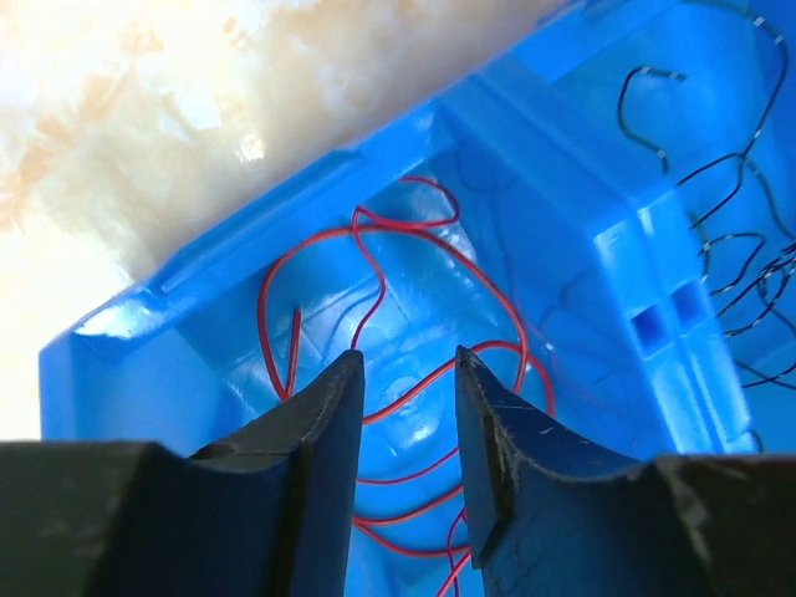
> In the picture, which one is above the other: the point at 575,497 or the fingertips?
the fingertips
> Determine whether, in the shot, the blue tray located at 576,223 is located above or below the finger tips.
above
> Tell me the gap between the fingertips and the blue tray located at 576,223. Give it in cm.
6.7 centimetres
